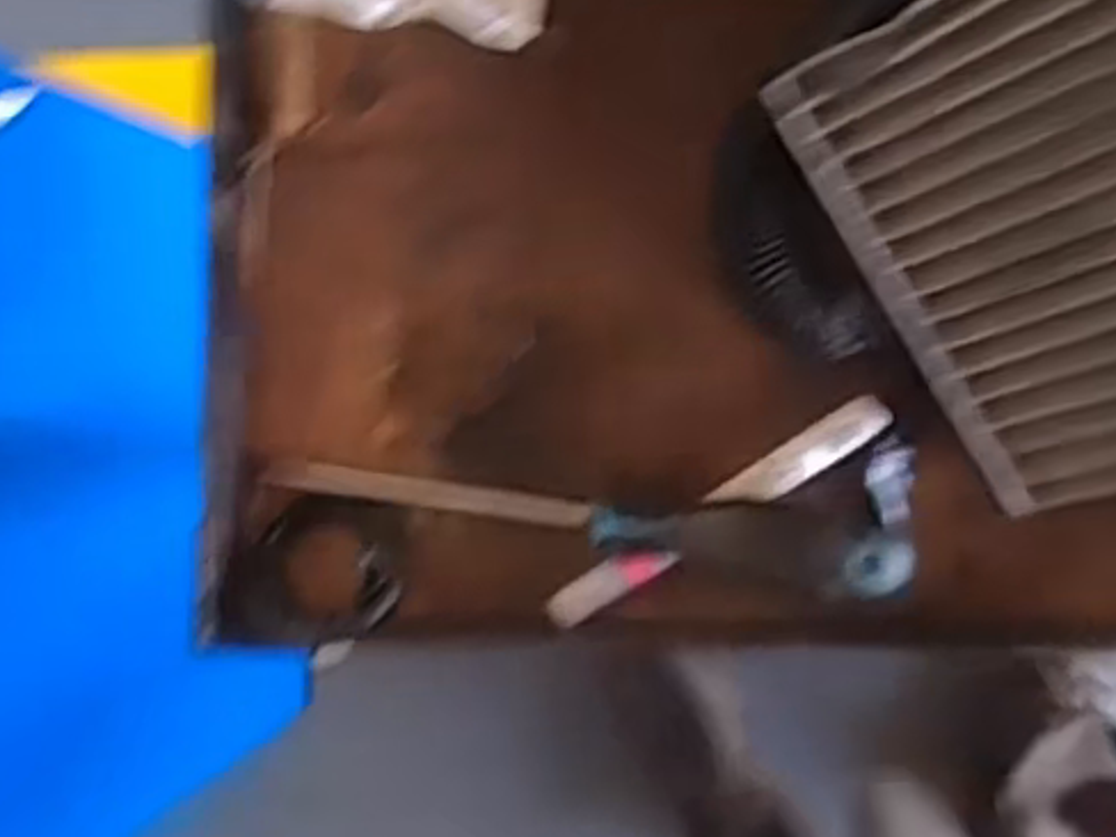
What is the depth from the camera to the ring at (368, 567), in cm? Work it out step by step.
Opposite edges: (252, 586), (403, 586)
Real size across the view ~ 6.0 cm
Size in the image = 403 - 252 = 151 px
Focal length ~ 1390 px
Depth = focal length * real size / size in the image = 1390 * 6.0 / 151 = 55.2 cm
